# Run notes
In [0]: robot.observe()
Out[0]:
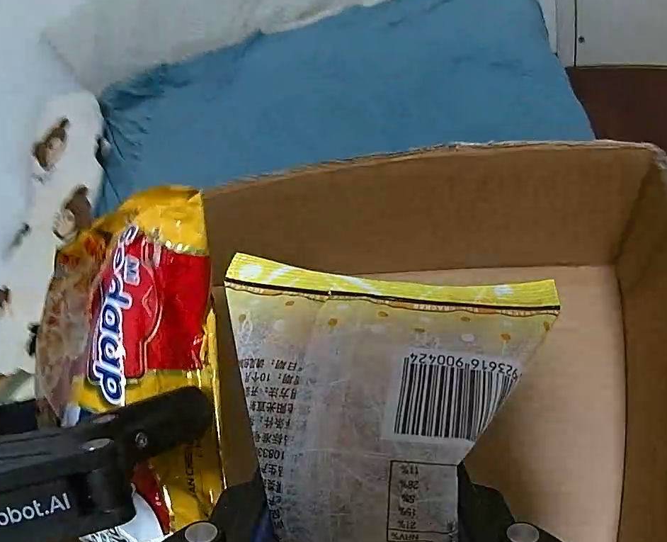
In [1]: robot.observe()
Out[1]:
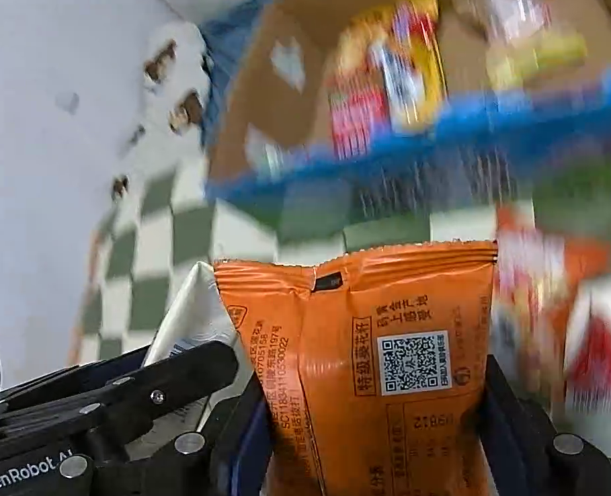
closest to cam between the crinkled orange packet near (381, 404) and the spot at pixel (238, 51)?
The crinkled orange packet near (381, 404)
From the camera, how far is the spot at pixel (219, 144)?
Around 13.4 inches
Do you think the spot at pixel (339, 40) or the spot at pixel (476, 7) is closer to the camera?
The spot at pixel (476, 7)
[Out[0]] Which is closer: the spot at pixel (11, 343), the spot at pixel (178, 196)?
The spot at pixel (178, 196)
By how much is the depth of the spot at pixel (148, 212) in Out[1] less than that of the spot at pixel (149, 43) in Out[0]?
30.4 inches
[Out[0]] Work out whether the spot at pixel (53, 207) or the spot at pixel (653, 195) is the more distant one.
The spot at pixel (53, 207)
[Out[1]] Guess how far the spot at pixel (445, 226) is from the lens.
Around 11.3 inches
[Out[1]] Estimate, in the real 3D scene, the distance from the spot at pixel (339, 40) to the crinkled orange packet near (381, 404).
Around 17.4 inches
